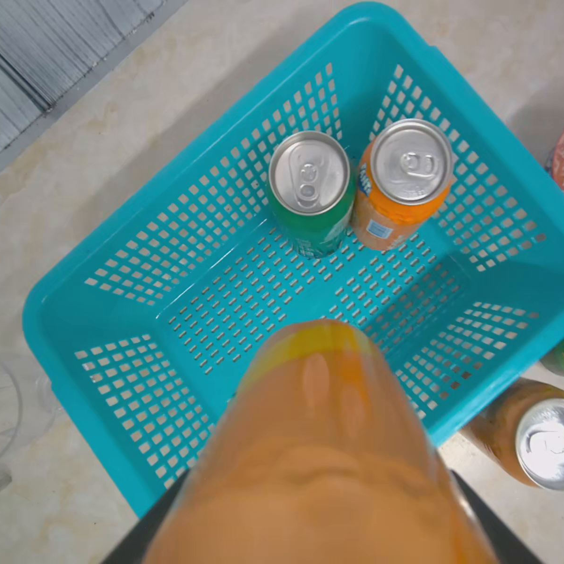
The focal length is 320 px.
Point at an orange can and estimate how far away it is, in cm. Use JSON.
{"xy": [406, 161], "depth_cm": 20.2}
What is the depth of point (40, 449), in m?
0.328
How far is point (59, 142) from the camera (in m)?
0.341
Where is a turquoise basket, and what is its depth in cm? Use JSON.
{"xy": [152, 314], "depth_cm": 31.6}
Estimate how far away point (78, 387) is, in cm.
22.4
